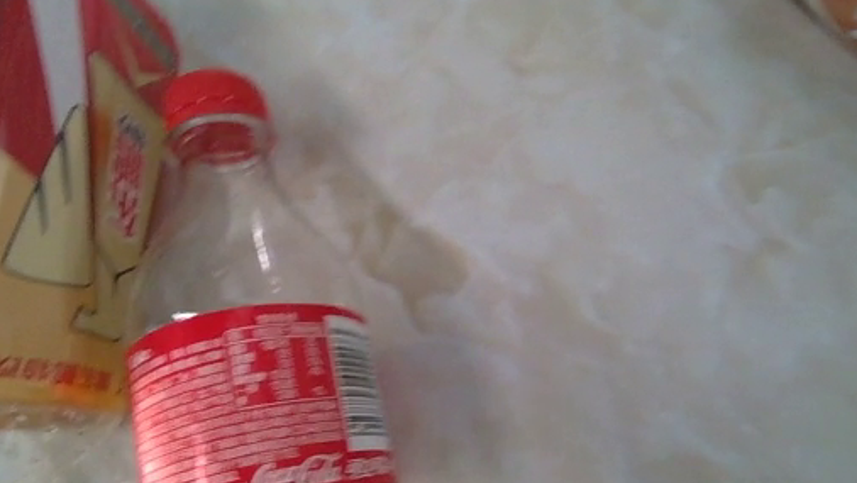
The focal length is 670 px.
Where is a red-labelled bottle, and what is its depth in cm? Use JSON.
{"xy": [254, 433], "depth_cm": 14.6}
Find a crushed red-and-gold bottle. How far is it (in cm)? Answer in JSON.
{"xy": [34, 178], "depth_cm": 16.9}
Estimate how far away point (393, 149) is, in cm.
22.5
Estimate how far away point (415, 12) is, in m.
0.24
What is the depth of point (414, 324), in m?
0.21
